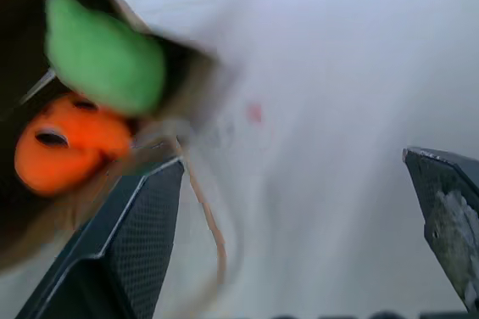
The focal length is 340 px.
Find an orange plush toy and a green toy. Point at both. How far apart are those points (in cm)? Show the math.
Orange plush toy: pixel (74, 135), depth ≈ 21.2 cm
Green toy: pixel (114, 64), depth ≈ 19.6 cm
Offset in the image plane ≈ 5.3 cm
Depth offset = 21.2 - 19.6 = 1.6 cm
Total distance = √(offset in the image plane² + depth offset²) = √(5.3² + 1.6²) = 5.5 cm
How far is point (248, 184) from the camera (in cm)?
18.4
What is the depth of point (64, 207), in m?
0.23
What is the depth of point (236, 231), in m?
0.17
